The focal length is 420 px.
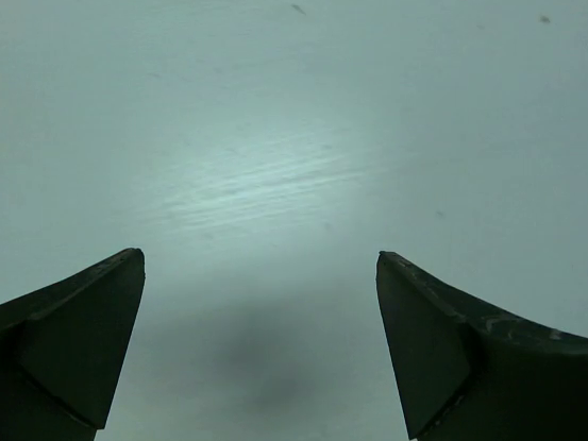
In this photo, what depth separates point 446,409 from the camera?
0.300 feet

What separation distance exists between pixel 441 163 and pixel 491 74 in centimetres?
8.6

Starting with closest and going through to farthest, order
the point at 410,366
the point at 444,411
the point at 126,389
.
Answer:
the point at 444,411 < the point at 410,366 < the point at 126,389

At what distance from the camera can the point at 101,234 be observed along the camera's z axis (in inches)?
12.09

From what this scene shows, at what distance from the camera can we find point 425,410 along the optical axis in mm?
104

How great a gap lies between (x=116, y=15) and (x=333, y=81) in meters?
0.178

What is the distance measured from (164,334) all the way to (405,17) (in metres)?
0.314

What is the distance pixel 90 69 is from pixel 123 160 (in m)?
0.077

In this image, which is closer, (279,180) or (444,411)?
(444,411)

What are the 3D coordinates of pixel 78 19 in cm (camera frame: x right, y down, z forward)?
(-16.9, -15.7, 31.2)

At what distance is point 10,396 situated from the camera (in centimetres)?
7.4

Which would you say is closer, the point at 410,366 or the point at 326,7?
the point at 410,366

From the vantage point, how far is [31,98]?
306 millimetres

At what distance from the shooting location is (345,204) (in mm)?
327

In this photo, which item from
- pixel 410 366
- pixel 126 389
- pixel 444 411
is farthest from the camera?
pixel 126 389

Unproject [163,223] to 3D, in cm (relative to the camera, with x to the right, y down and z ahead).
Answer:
(-9.9, 0.2, 31.2)

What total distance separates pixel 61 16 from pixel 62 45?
2.3cm

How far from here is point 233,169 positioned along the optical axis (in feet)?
1.048

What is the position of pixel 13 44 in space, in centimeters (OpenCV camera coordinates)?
(-21.7, -13.7, 30.7)

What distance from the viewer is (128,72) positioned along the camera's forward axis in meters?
0.315

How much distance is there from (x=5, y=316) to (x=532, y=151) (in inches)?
14.58

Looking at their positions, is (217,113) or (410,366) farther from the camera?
(217,113)

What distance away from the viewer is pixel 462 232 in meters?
0.335
